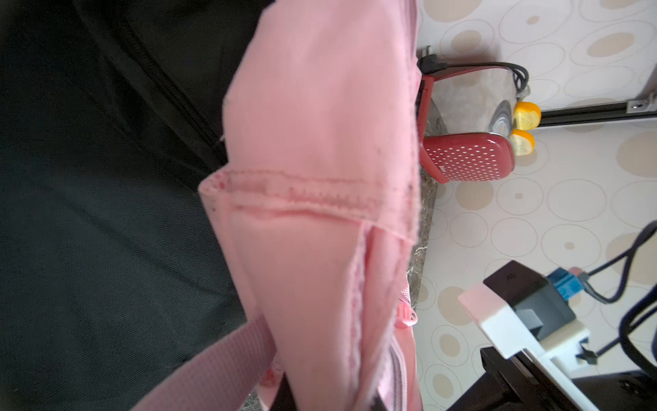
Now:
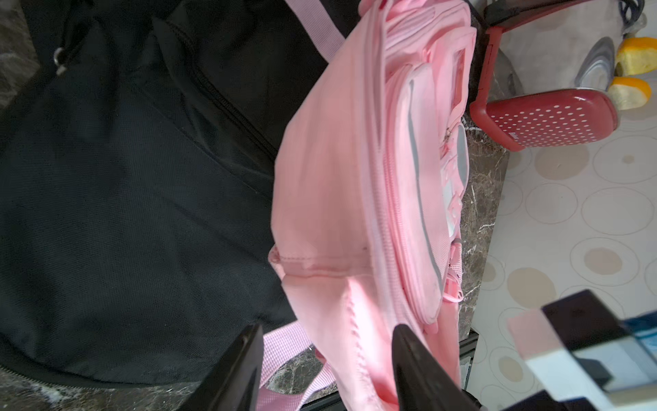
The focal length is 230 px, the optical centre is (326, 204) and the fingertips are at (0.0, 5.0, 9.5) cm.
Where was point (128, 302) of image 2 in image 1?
out of view
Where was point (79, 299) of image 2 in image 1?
out of view
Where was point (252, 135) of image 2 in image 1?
[193, 121]
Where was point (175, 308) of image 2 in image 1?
[44, 359]
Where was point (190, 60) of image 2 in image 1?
[112, 8]
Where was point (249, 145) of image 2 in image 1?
[188, 131]
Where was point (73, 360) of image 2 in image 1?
out of view
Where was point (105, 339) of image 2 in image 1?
out of view
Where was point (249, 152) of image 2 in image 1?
[188, 139]
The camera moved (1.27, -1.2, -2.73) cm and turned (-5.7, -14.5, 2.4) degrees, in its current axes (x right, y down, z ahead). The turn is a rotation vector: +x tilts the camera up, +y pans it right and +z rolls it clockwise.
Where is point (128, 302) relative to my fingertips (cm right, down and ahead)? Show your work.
In image 1: out of view, so can't triangulate
Depth ≈ 16.9 cm
Right of the camera ≈ -14.6 cm
Down from the camera ≈ 6.7 cm
From the fingertips = (right, down, depth) − fingertips = (-14.6, 6.7, 16.9) − (0.0, 5.0, 9.5) = (-14.6, 1.7, 7.4) cm
If I closed now, would that point be between the fingertips? no
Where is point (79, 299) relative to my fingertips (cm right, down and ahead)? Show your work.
In image 1: out of view, so can't triangulate
Depth ≈ 15.0 cm
Right of the camera ≈ -16.2 cm
Down from the camera ≈ 5.8 cm
From the fingertips = (right, down, depth) − fingertips = (-16.2, 5.8, 15.0) − (0.0, 5.0, 9.5) = (-16.2, 0.8, 5.5) cm
If I closed now, would that point be between the fingertips? no
